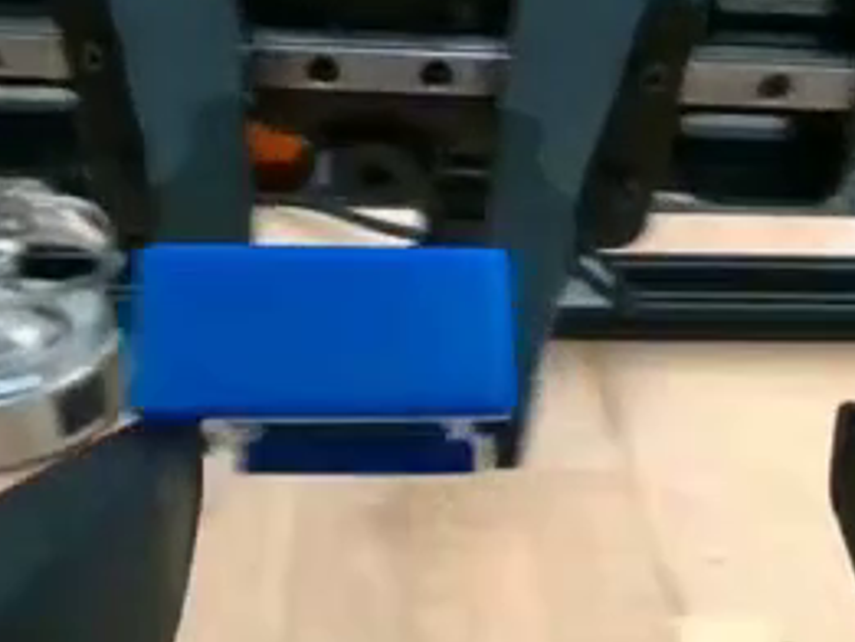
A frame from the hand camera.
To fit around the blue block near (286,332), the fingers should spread 1.7 cm.
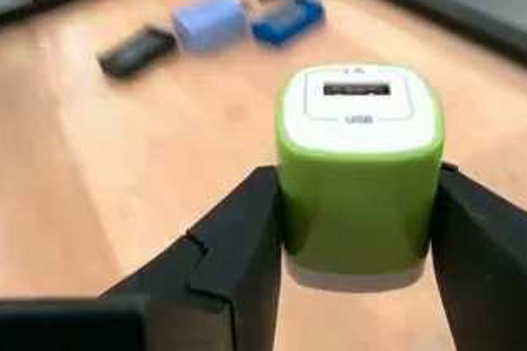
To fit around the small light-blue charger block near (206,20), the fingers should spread 6.2 cm.
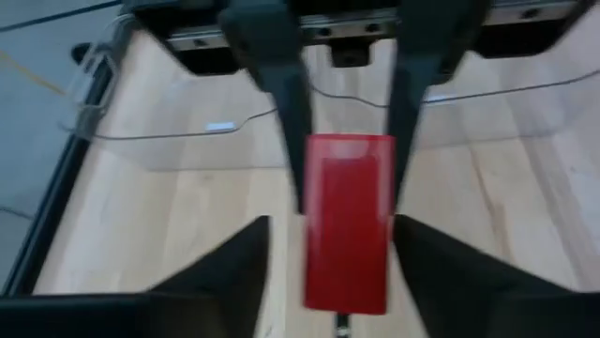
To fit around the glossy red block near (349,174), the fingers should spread 2.7 cm.
